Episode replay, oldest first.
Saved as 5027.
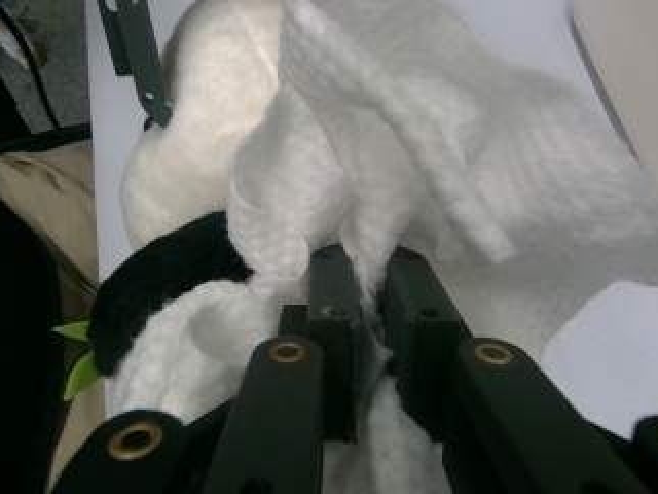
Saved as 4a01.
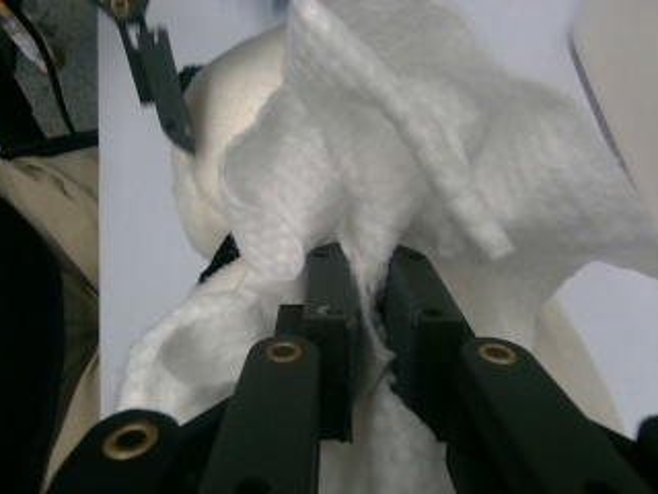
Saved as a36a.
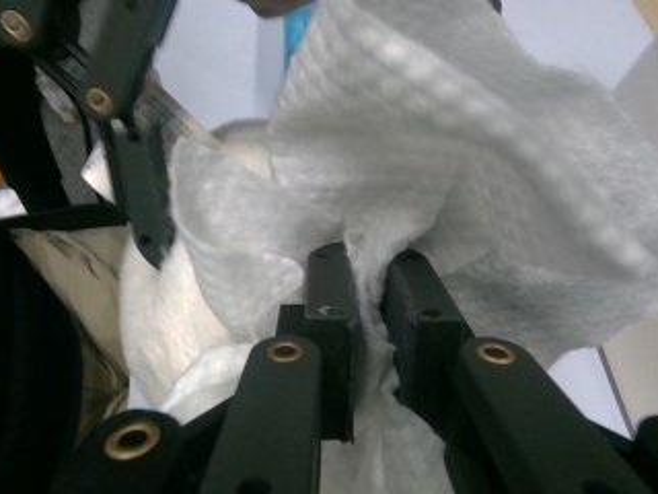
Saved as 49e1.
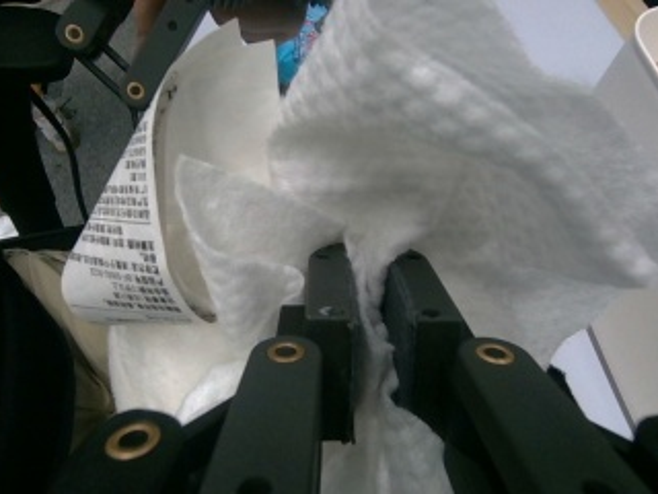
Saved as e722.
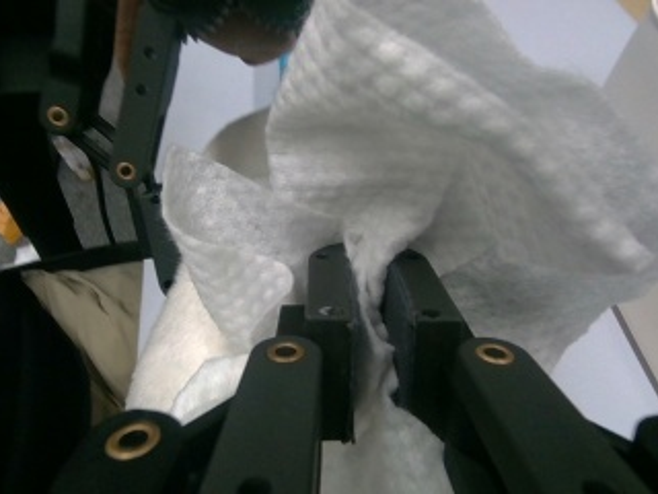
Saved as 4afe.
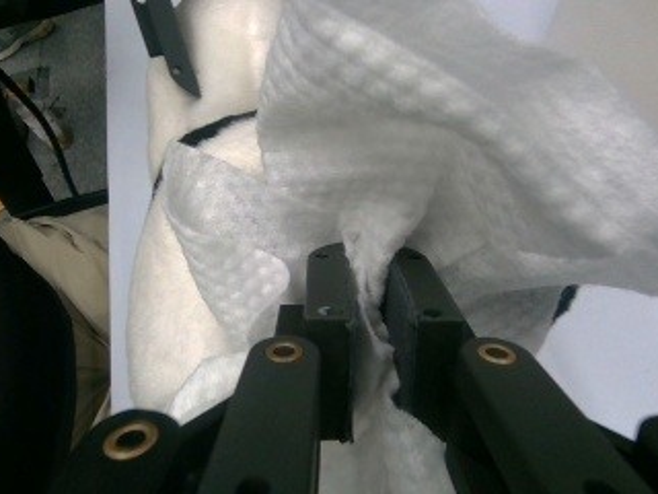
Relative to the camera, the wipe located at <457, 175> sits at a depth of 0.09m.
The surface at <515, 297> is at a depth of 0.11m.
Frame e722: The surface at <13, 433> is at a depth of 0.32m.
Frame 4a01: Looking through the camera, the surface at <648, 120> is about 0.28m away.
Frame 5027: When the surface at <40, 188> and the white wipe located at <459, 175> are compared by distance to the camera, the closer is the white wipe located at <459, 175>.
